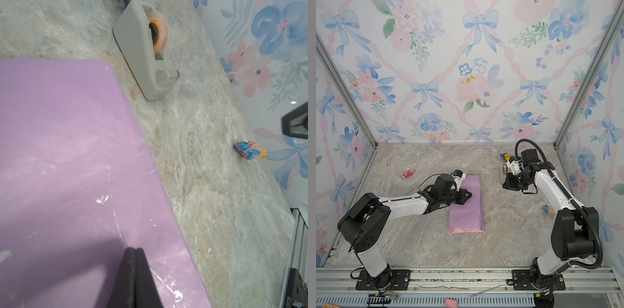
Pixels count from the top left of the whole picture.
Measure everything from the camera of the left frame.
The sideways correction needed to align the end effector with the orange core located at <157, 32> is 3.3 centimeters to the right.
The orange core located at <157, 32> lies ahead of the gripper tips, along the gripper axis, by 22.0 centimeters.
